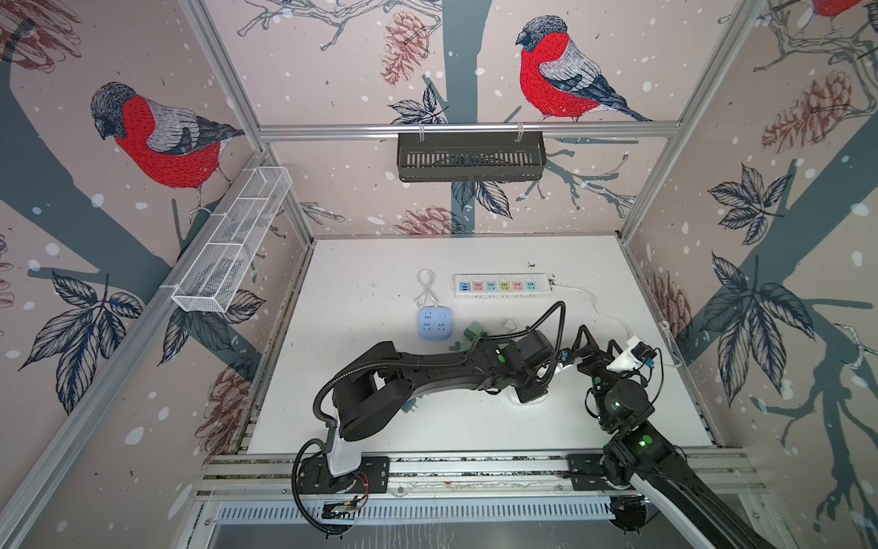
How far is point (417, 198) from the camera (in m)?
1.16
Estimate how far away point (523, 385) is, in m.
0.71
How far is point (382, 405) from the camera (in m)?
0.45
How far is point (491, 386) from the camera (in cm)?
60.7
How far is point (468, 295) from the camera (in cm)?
104.4
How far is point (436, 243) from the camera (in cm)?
126.9
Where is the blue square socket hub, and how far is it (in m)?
(434, 322), 0.982 m
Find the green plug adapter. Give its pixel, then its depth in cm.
(475, 328), 98.4 cm
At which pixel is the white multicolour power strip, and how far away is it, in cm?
(466, 285), 105.4 cm
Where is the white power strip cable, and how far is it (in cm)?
(605, 316), 101.0 cm
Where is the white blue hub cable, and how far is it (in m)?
(425, 277), 1.113 m
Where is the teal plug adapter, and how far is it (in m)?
(406, 407), 0.828 m
